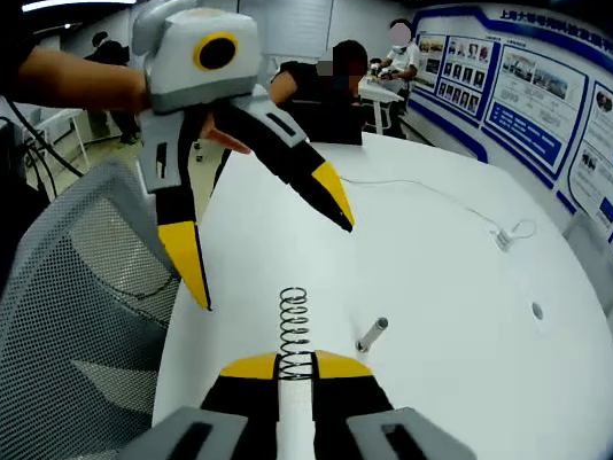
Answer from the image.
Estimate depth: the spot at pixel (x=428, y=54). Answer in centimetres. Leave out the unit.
279.5
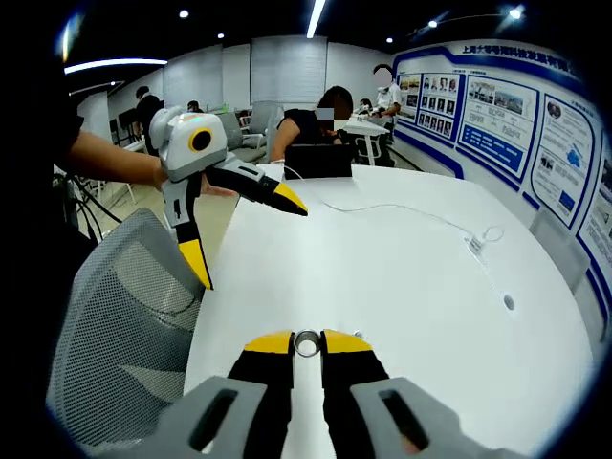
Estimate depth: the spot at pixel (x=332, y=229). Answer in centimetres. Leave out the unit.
42.4
